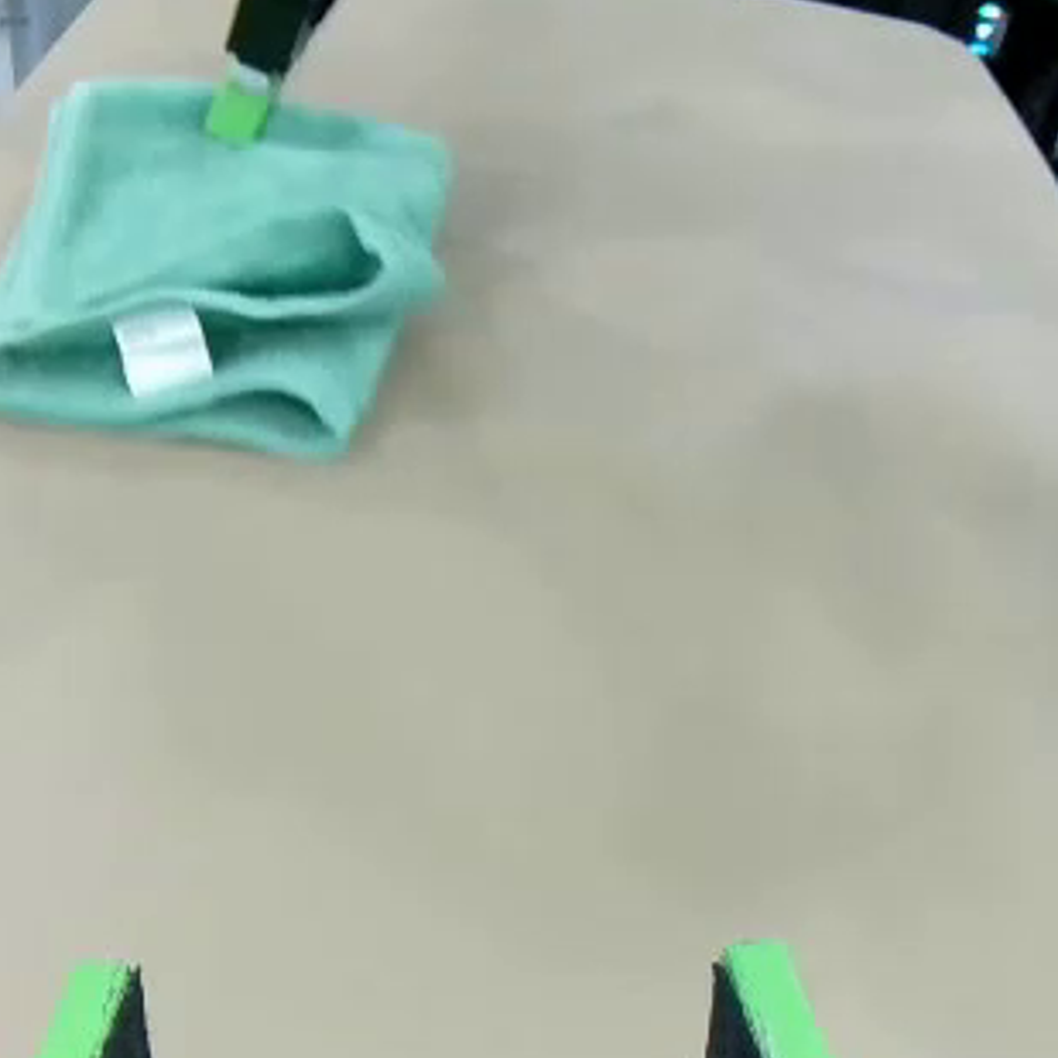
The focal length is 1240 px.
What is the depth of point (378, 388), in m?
0.461
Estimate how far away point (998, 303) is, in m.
0.540
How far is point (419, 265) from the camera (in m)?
0.435
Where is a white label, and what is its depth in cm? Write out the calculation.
Position in the image: (162, 344)
Edge pixels: (121, 363), (204, 342)
Size in pixels = √((204 − 121)² + (363 − 342)²) = 86 px
Actual size ≈ 3.1 cm
Distance = focal length × actual size / size in pixels = 1240 × 3.1 / 86 = 44.7 cm
